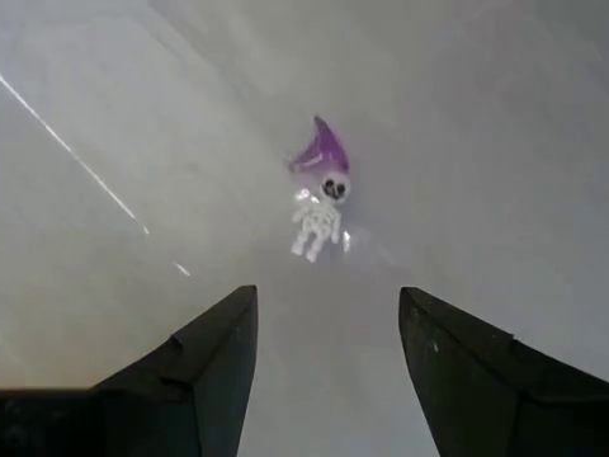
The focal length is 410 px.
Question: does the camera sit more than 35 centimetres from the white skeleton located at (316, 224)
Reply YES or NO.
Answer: NO.

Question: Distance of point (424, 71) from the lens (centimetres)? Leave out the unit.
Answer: 17

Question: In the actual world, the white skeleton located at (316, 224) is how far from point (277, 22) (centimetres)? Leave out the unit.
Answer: 9

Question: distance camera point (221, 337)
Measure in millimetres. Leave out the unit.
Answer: 75

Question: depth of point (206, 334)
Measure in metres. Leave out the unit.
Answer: 0.08

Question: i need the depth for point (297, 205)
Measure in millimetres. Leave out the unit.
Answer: 164

